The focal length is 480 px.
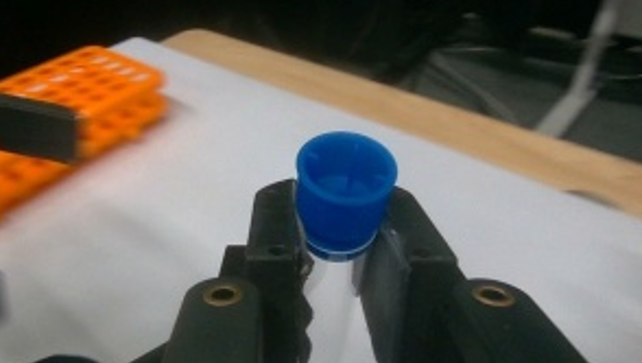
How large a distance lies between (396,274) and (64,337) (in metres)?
0.268

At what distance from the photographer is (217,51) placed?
2.029ft

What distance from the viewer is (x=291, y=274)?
2.89 inches

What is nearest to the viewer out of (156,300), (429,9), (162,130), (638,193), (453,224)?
(156,300)

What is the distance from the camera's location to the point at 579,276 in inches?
12.13

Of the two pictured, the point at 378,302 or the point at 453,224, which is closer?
the point at 378,302

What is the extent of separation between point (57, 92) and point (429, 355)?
42.8 cm

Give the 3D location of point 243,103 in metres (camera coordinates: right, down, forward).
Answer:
(-0.079, -0.078, 0.478)

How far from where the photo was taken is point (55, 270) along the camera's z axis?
312 mm

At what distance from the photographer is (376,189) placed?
7.8 cm

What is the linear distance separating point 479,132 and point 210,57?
0.342 meters

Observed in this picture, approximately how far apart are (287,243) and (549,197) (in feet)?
1.101

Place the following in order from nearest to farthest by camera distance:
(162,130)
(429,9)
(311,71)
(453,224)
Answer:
(453,224)
(162,130)
(311,71)
(429,9)

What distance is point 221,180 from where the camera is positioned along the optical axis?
15.17 inches

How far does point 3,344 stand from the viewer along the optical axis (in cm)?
26.7

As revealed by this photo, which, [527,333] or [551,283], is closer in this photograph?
[527,333]

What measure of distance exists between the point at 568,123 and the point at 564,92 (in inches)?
9.10

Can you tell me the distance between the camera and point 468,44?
2026 mm

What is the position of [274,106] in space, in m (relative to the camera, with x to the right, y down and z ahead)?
(-0.048, -0.075, 0.472)

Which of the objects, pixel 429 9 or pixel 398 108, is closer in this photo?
pixel 398 108

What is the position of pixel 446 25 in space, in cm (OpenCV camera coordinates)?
(50.1, -63.0, 198.0)

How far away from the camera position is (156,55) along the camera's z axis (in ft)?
1.872

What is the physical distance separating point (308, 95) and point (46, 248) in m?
0.308
